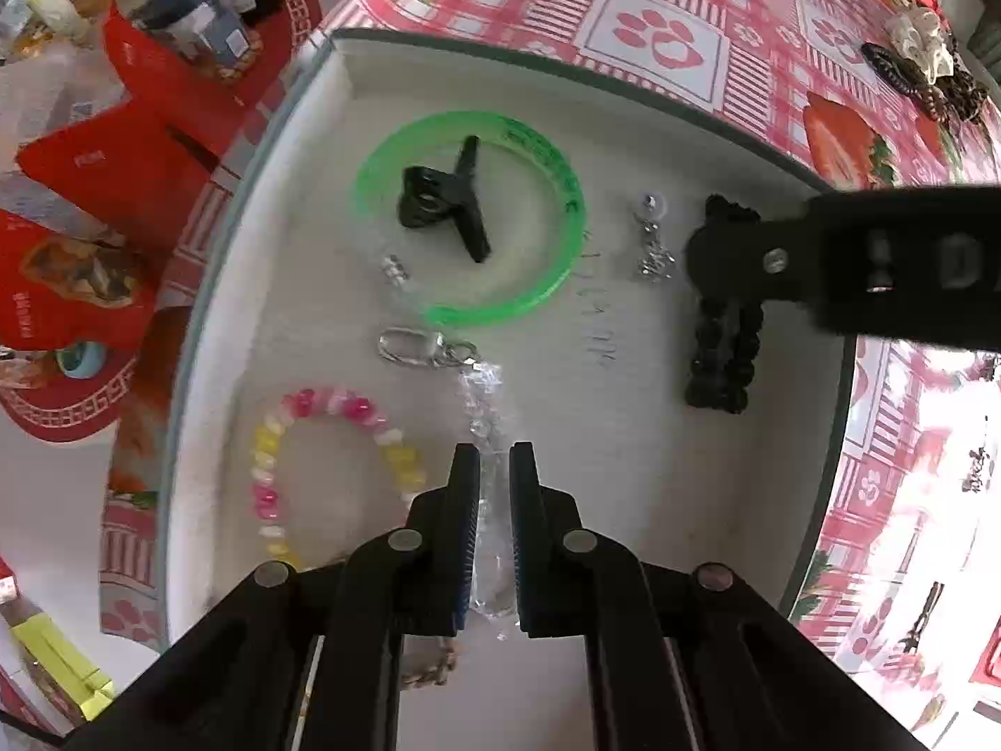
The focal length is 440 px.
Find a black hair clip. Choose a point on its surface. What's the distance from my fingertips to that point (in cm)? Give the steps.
Where the fingertips would meet: pixel (495, 457), depth ~ 13.1 cm
Black hair clip: pixel (435, 195), depth ~ 12.9 cm
Forward = object depth - fingertip depth = 12.9 - 13.1 = -0.2 cm
Right of the fingertips ~ -1.9 cm
Down from the fingertips ~ -8.1 cm
Total distance = sqrt(forward**2 + right**2 + down**2) = sqrt((-0.2)**2 + (-1.9)**2 + (-8.1)**2) = 8.3 cm
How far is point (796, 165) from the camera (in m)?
0.124
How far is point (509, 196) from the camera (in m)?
0.143
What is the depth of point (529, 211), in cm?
14.3
